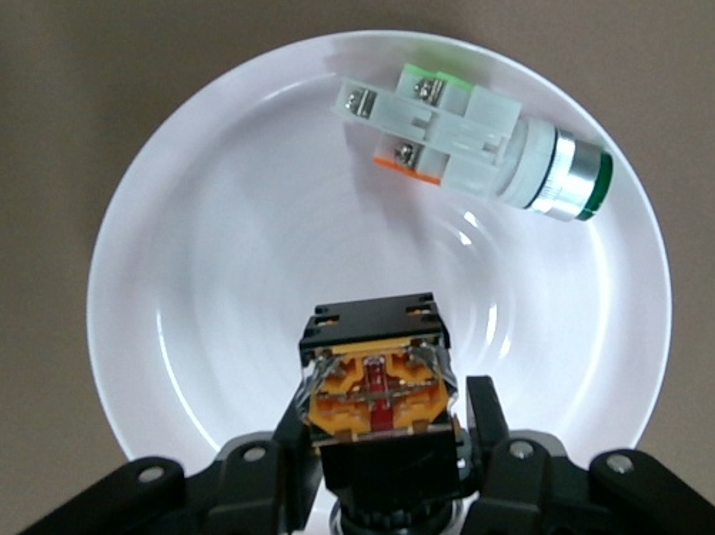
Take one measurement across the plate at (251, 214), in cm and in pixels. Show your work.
Real size ~ 17.7 cm
Edge pixels: (93, 255), (662, 244)
Apparent size = sqrt((662 - 93)**2 + (255 - 244)**2) = 569 px
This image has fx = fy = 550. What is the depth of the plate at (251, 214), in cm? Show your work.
Distance = focal length * real size / apparent size = 550 * 17.7 / 569 = 17.1 cm
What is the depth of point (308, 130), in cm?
18.0
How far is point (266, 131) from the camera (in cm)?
17.8
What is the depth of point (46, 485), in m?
0.193
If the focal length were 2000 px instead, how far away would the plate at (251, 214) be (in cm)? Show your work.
Distance = focal length * real size / apparent size = 2000 * 17.7 / 569 = 62.2 cm
